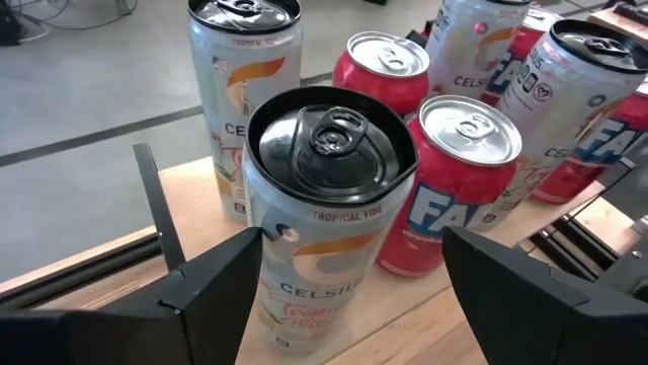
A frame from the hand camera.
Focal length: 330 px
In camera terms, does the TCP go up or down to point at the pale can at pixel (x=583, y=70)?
Up.

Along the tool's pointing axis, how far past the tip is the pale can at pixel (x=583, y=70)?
8.5 cm.

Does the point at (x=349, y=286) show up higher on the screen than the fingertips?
No.

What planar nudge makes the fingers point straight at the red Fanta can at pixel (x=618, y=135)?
20.3 cm to the right and 0.9 cm up.

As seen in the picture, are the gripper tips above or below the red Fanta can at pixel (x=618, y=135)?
Below.

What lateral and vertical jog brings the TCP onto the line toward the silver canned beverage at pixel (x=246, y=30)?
4.5 cm to the left and 7.0 cm up.

